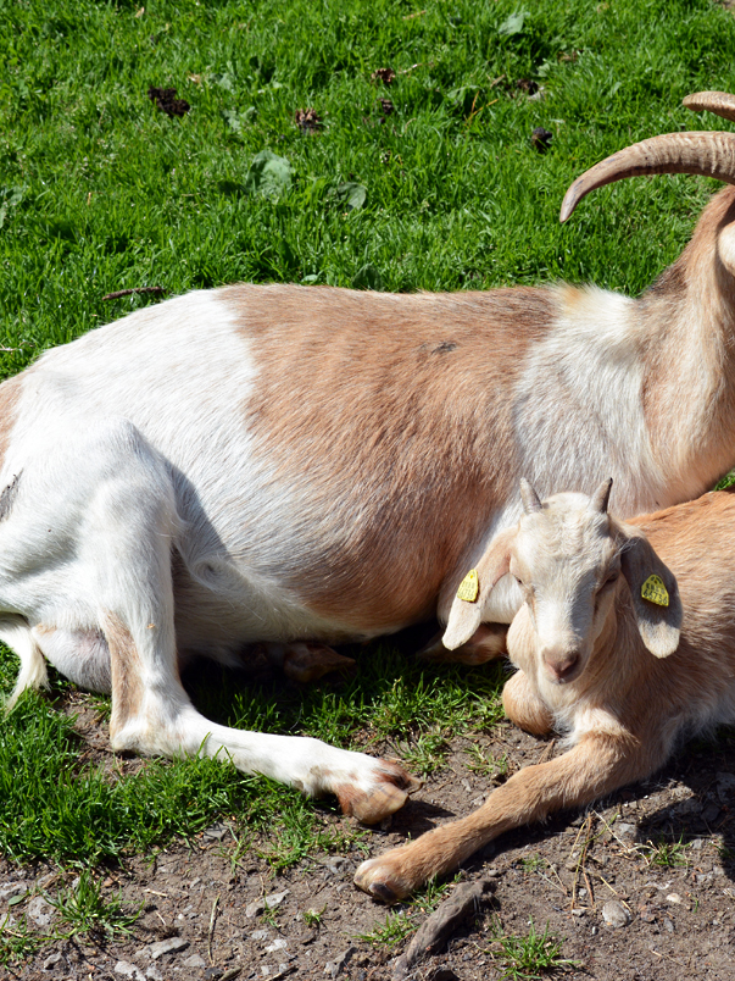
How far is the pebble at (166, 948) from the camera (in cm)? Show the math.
Endpoints: (148, 953), (187, 940)
Real size ~ 10.9 cm
Apparent size = sqrt((187 - 148)**2 + (953 - 940)**2) = 41 px
Focal length ~ 1260 px
Distance from the camera = focal length * real size / apparent size = 1260 * 10.9 / 41 = 335.0 cm
